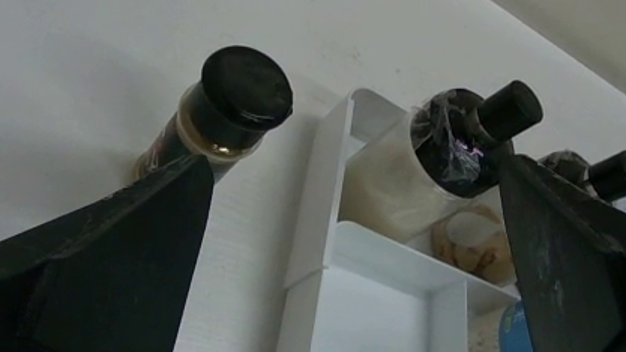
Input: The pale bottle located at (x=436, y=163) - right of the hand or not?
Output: Yes.
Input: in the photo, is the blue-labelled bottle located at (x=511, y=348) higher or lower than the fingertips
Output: Lower.
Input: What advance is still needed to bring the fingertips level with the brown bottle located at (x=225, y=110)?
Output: 2.5 inches.
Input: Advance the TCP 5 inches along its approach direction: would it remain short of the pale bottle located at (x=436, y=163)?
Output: No.
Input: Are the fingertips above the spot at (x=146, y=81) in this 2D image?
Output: No.
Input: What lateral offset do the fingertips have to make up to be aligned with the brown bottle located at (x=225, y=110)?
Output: Left: 2.1 inches.
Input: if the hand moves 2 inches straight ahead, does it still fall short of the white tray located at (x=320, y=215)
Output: Yes.
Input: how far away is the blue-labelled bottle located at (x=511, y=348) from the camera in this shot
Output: 13.0 inches.
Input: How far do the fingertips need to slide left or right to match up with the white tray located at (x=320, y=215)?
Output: Left: 0.9 inches.
